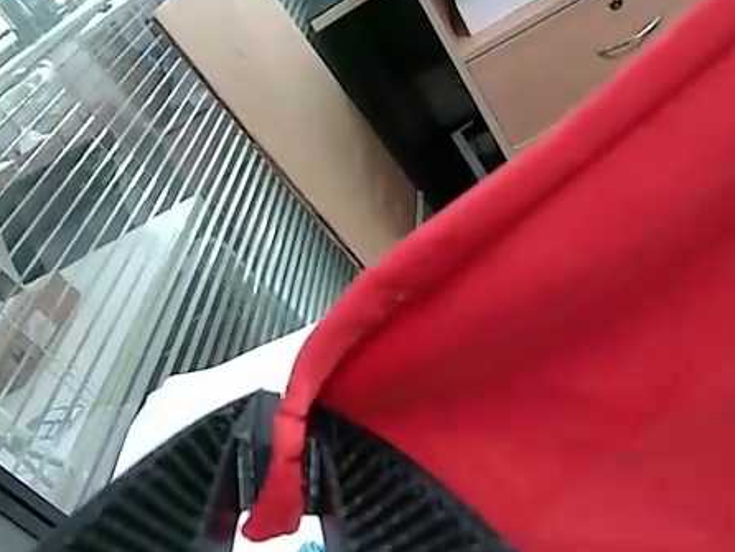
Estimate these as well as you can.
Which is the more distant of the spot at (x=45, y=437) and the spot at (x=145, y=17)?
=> The spot at (x=145, y=17).
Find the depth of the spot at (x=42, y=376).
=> Approximately 31.4 inches.
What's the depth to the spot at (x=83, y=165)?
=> Approximately 39.8 inches.
